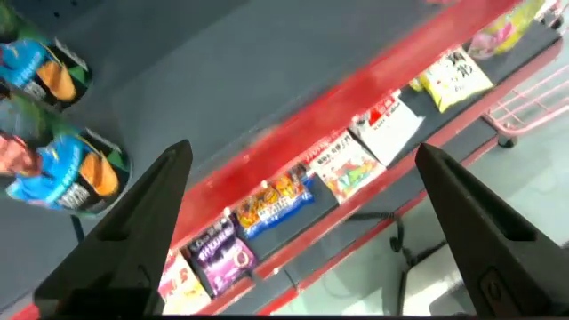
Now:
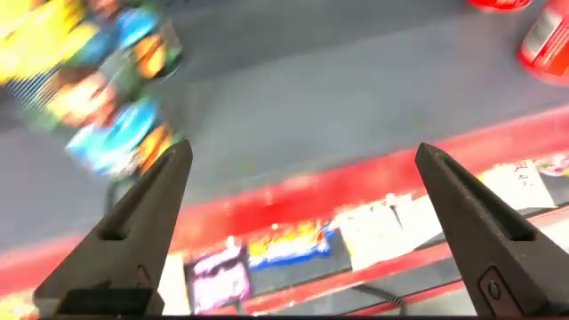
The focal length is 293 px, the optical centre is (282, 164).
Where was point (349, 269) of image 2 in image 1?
[338, 204]
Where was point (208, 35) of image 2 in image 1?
[110, 37]
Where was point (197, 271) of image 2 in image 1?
[202, 259]
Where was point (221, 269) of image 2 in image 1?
[223, 250]
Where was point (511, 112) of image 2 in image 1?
[411, 20]
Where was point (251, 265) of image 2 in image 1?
[248, 234]
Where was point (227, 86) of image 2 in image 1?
[147, 85]
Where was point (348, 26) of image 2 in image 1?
out of view
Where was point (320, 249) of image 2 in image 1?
[305, 198]
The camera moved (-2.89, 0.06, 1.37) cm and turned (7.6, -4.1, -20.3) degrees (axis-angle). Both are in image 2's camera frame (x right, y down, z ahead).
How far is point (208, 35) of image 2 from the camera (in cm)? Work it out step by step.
In image 1: (110, 37)
Lens distortion: small
With the camera's turn undone = (110, 37) rotated by (-7.6, 4.1, 20.3) degrees = (188, 41)
Parallax in x = 188 - 208 = -20 px
Pixels from centre = 188 - 282 = -94 px
Depth = (focal length * move right - pixels from centre * move ahead) / parallax = (293 * (-2.89) - (-94) * 1.37) / (-20) = (-846.77 - (-128.78)) / (-20) = -717.99 / (-20) = 35.9 cm
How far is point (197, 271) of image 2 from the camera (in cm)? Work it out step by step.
In image 1: (202, 259)
Lens distortion: small
With the camera's turn undone = (202, 259) rotated by (-7.6, 4.1, 20.3) degrees = (185, 269)
Parallax in x = 185 - 197 = -12 px
Pixels from centre = 185 - 282 = -97 px
Depth = (focal length * move right - pixels from centre * move ahead) / parallax = (293 * (-2.89) - (-97) * 1.37) / (-12) = (-846.77 - (-132.89)) / (-12) = -713.88 / (-12) = 59.5 cm
